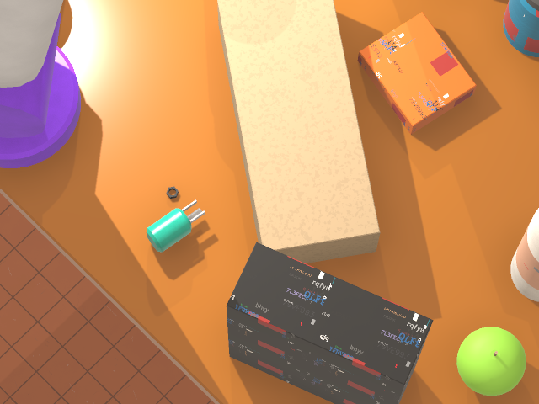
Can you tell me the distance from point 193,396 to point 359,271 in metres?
0.706

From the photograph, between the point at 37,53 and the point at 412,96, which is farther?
the point at 412,96

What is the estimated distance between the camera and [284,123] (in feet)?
5.853

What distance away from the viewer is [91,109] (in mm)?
1857

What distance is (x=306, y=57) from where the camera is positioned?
1802 mm

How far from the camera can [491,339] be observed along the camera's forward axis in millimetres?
1743

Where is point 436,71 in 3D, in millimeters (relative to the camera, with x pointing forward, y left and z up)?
(1841, -155, 121)

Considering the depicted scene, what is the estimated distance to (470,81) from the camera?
183.9cm

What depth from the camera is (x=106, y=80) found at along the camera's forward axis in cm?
186.5

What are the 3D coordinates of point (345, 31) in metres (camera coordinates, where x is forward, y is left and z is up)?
(1.880, -0.072, 0.162)

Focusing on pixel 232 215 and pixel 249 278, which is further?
pixel 232 215

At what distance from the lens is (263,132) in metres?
1.781

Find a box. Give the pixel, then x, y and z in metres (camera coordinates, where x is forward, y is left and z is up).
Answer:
(416, 72), at (1.841, -0.136, 0.120)

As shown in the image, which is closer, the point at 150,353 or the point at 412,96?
the point at 412,96

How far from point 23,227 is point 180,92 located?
72.3 centimetres

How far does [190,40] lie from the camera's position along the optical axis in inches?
73.89

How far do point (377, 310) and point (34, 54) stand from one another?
35.3 cm

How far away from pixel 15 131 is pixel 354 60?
1.093 feet
